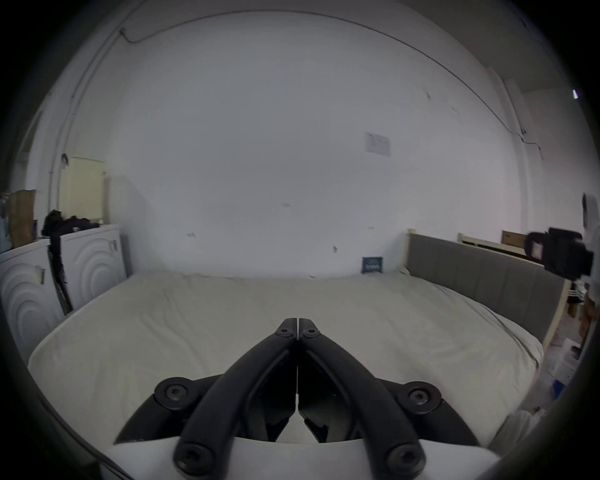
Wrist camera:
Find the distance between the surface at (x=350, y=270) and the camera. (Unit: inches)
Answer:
48.4
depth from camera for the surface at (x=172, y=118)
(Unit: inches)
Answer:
34.2
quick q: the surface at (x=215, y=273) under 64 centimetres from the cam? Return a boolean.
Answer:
false
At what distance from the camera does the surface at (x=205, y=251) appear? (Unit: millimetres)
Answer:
1066
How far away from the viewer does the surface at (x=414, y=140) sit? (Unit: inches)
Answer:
45.5
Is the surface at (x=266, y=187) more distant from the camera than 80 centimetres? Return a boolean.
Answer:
true
